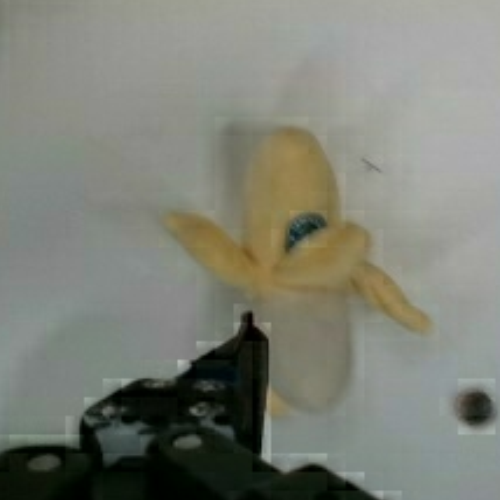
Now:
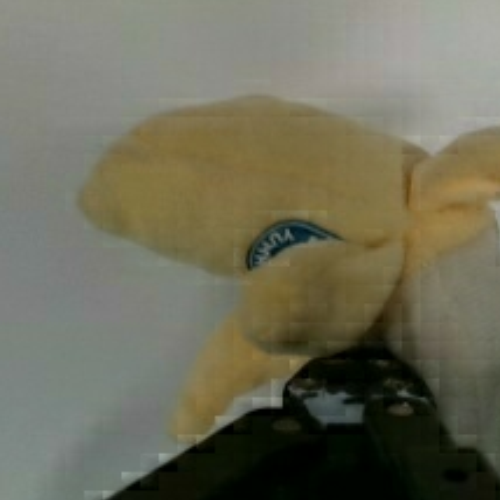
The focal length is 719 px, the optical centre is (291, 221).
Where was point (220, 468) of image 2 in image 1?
on the gripper
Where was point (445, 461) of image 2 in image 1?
on the gripper
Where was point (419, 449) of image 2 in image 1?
on the gripper
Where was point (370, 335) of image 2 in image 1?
moved
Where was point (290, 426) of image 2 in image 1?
on the gripper
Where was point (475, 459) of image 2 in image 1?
on the gripper
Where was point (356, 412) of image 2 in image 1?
on the gripper
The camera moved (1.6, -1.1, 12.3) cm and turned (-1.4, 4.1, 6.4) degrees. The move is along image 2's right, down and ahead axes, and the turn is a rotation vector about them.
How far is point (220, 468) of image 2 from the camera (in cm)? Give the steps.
In image 1: it moves with the camera, so can't triangulate
Depth by eye ~ 9.5 cm
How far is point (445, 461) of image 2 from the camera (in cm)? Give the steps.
In image 1: it moves with the camera, so can't triangulate
Depth by eye ~ 8.9 cm
